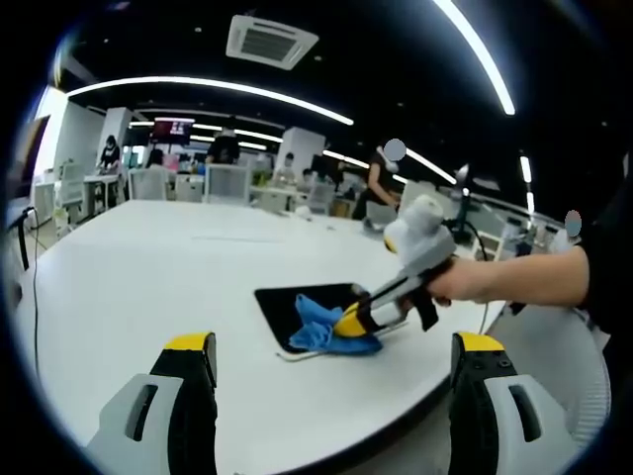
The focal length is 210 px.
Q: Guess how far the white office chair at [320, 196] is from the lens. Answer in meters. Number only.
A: 3.310
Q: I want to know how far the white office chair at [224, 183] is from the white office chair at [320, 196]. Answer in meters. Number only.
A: 1.797
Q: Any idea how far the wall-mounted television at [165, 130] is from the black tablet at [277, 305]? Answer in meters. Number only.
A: 3.095
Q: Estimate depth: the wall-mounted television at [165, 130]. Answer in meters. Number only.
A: 1.909
